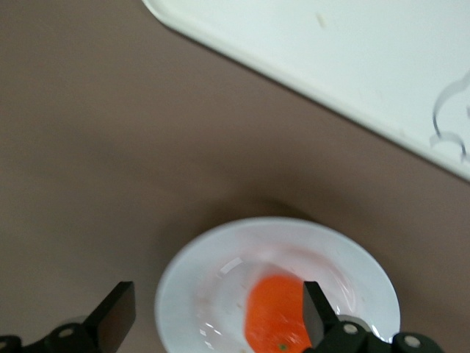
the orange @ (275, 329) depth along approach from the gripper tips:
8.1 cm
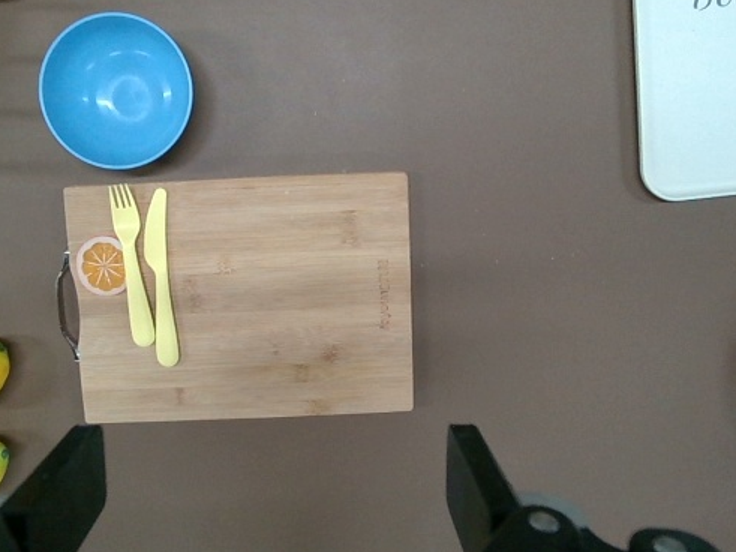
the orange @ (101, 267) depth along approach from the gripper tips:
39.2 cm
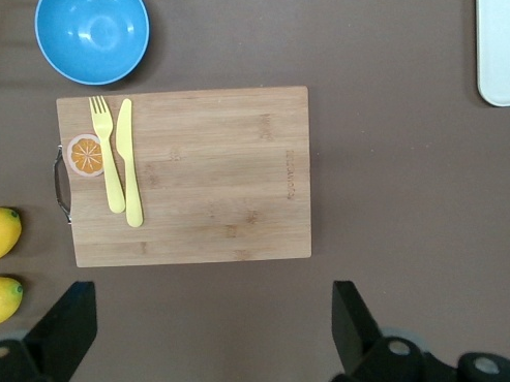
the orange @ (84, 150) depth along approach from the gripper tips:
36.7 cm
